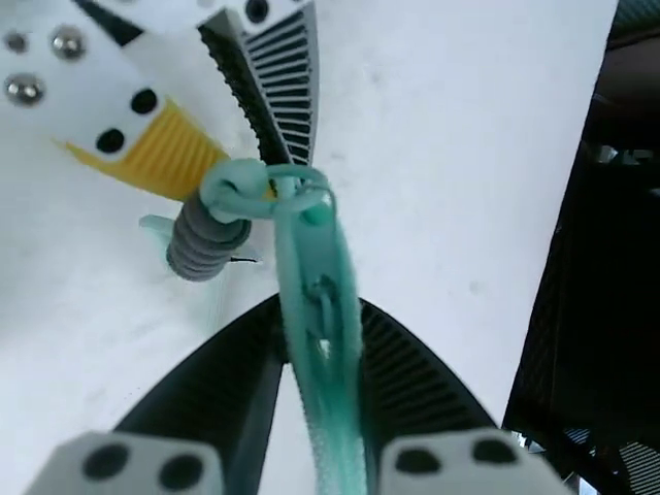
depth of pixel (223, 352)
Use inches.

About 4.3 in.

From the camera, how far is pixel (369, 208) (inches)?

Around 15.2 in.

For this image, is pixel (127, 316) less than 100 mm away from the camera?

No.

